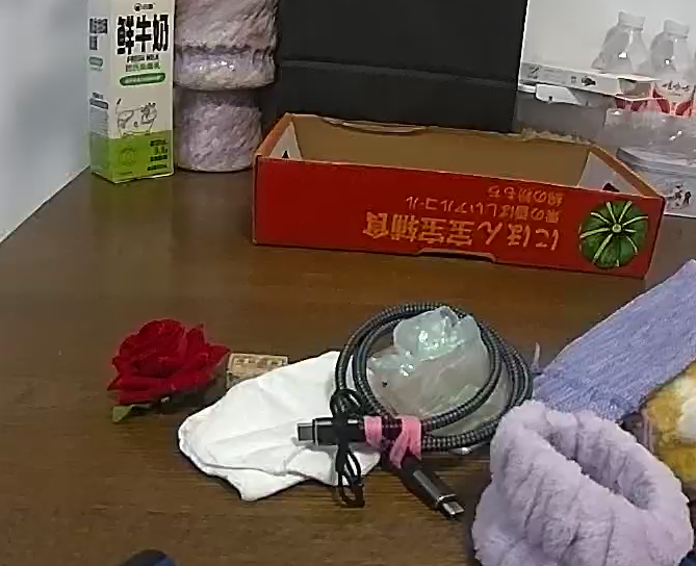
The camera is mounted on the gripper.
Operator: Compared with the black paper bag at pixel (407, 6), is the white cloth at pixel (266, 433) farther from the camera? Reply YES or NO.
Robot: NO.
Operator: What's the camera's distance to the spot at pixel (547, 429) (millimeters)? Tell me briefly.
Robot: About 292 millimetres from the camera.
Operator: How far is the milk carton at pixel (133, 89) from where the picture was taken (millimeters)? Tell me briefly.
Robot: I'd say 767 millimetres.
